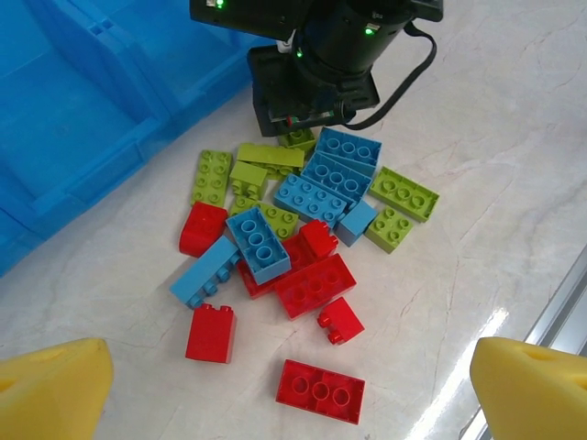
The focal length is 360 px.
Work out how far the loose legos @ <293, 230> is from the spot at pixel <437, 332>.
A) 82 mm
B) 158 mm
C) 23 mm
D) 43 mm
B)
Work out how far the spot at pixel <15, 417> is from the spot at pixel <503, 38>.
A) 592 mm
B) 959 mm
A)
Work out how far the spot at pixel <241, 82> is from the spot at pixel <195, 380>.
A) 152 mm
B) 296 mm
B)
Work out how far the spot at pixel <378, 147> is from the spot at pixel <409, 324>.
A) 270 mm
B) 175 mm
C) 415 mm
D) 114 mm
B)
Along the viewing direction, how far away is the loose legos @ <293, 230>?
A) 349 mm
B) 121 mm
C) 71 mm
D) 205 mm
A)
